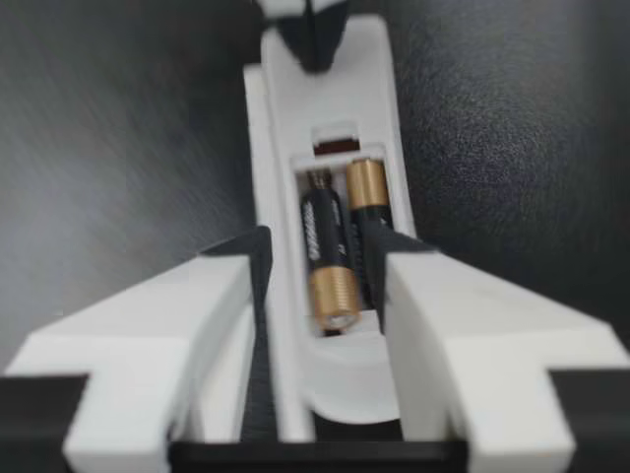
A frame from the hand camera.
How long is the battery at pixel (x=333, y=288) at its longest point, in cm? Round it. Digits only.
5
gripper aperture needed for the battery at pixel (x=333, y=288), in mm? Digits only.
14
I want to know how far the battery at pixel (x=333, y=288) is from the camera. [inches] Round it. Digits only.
8
